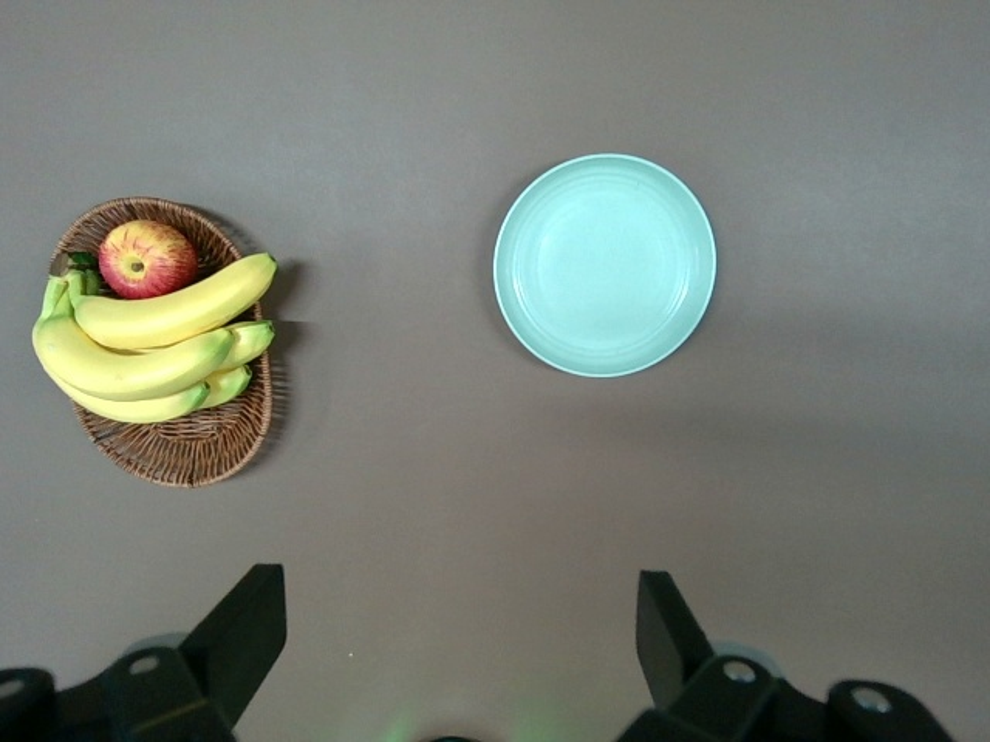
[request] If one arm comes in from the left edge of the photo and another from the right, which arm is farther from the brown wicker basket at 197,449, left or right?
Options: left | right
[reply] right
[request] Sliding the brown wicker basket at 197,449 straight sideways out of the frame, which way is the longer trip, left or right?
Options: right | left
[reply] right
